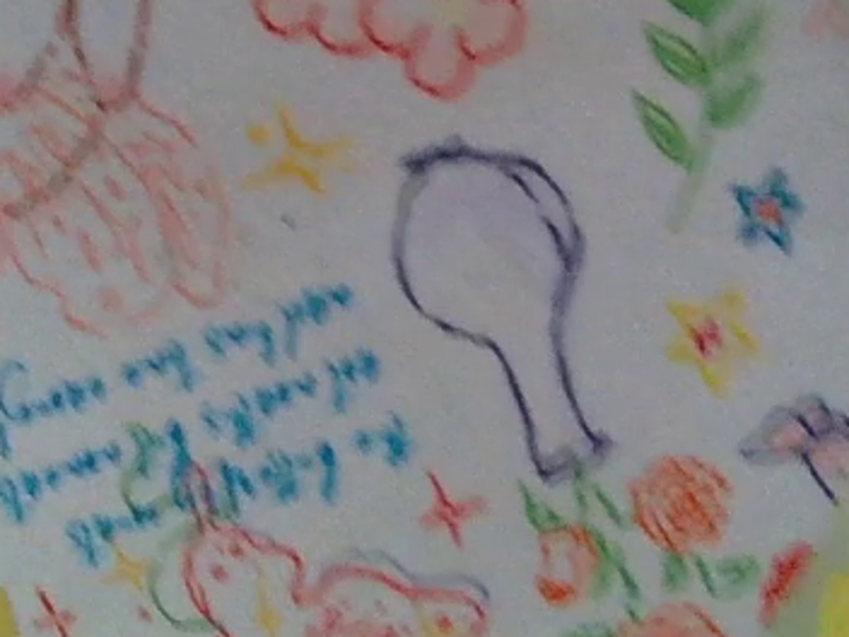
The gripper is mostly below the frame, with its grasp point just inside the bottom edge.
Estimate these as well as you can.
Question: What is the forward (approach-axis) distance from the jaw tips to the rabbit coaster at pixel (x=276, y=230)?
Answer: 49 mm

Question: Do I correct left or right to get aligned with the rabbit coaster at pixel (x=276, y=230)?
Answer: left

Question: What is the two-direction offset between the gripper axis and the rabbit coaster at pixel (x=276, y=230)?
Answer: 19 mm to the left, then 21 mm up

